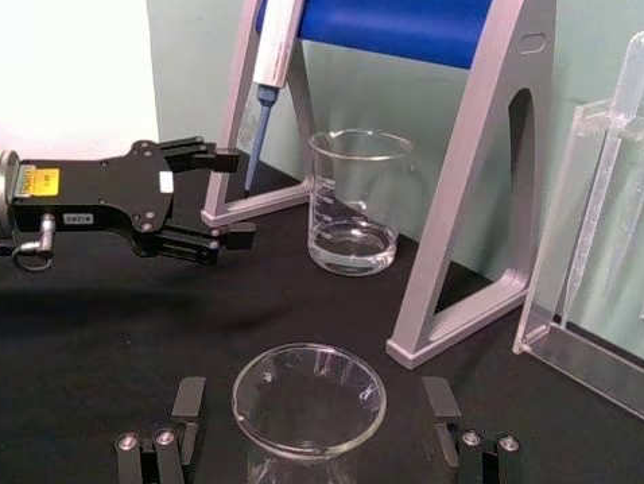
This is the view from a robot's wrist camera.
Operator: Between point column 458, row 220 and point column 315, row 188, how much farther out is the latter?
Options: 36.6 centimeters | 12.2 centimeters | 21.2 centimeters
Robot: 12.2 centimeters
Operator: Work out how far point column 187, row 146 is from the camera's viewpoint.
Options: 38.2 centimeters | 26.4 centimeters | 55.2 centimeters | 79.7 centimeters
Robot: 38.2 centimeters
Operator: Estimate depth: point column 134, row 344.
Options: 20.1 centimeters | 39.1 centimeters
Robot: 39.1 centimeters
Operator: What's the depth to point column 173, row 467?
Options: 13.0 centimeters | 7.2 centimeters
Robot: 13.0 centimeters
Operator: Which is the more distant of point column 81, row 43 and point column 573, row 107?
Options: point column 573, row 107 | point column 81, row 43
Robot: point column 81, row 43
